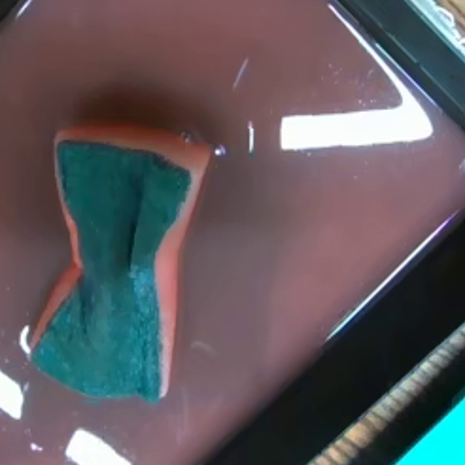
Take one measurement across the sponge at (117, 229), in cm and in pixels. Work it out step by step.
Real size ≈ 9.6 cm
Opposite edges: (86, 393), (137, 128)
Size in pixels = √((137 - 86)² + (393 - 128)²) = 270 px
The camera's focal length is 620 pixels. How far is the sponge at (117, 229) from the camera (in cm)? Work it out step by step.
Distance = focal length · real size / size in pixels = 620 · 9.6 / 270 = 22.0 cm
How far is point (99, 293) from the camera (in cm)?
20.9
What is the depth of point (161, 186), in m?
0.199
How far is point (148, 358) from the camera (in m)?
0.216
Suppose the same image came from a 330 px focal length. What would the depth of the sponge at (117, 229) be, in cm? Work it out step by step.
Distance = focal length · real size / size in pixels = 330 · 9.6 / 270 = 11.7 cm
